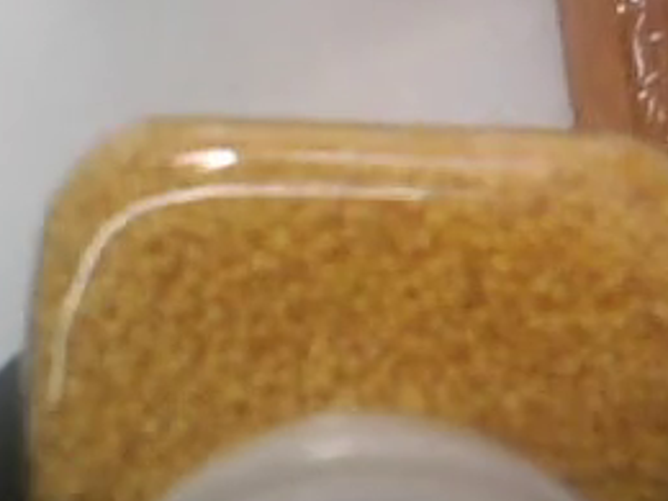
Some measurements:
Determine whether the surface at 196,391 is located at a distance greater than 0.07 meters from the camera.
yep
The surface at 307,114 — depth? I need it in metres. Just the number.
0.234
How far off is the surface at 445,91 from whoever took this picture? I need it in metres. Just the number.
0.234
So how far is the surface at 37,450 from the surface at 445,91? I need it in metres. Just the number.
0.148
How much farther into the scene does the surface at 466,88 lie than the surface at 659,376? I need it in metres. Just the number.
0.136
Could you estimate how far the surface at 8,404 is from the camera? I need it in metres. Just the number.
0.106
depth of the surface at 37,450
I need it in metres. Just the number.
0.101
